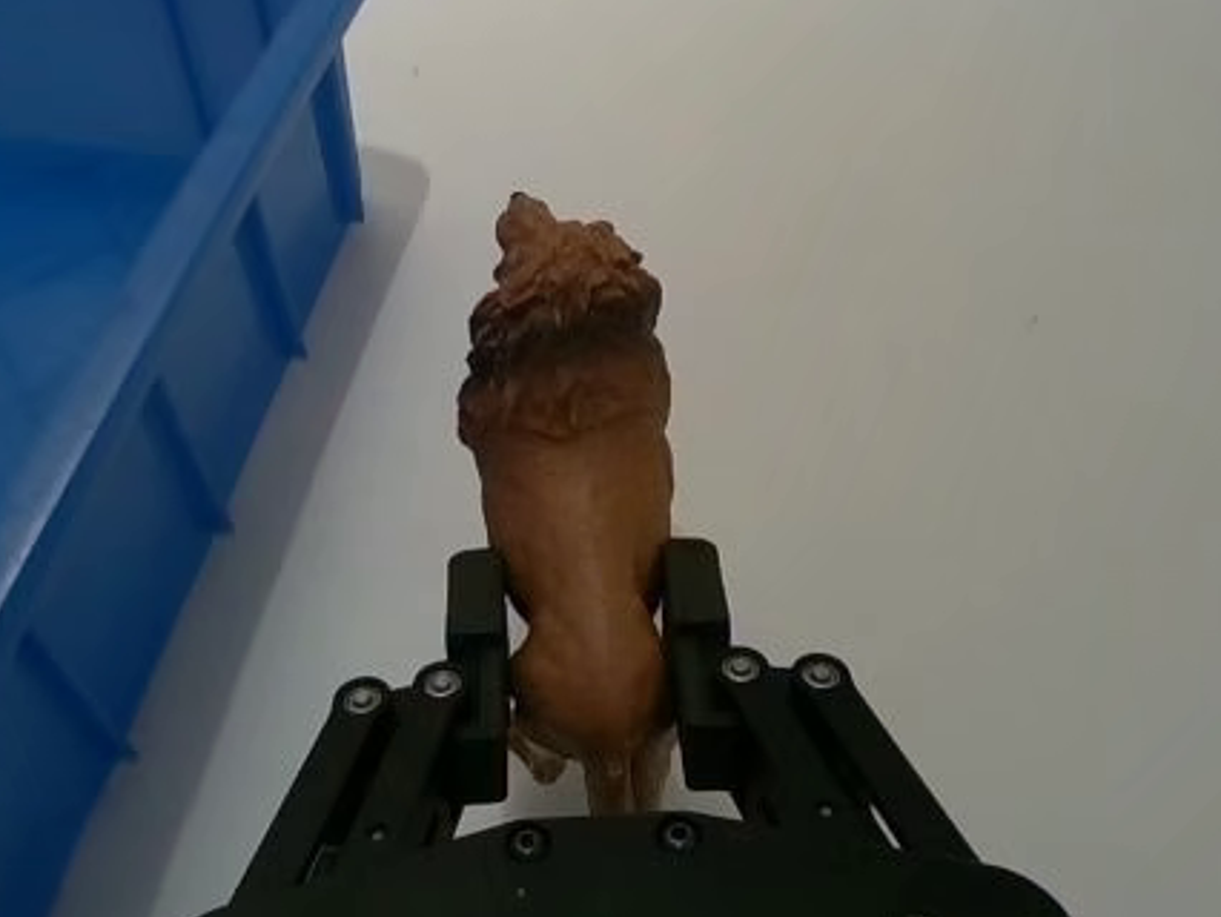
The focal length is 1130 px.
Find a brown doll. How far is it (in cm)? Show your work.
Position in the image: (574, 434)
Opposite edges: (566, 219), (566, 766)
Span in pixels = 766 - 219 = 547 px
Actual span ≈ 7.8 cm
Distance from the camera = focal length × actual span / span in pixels = 1130 × 7.8 / 547 = 16.1 cm
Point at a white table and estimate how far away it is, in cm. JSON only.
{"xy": [1073, 179], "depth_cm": 30.9}
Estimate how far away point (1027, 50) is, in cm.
34.7
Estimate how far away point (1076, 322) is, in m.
0.28
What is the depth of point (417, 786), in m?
0.13
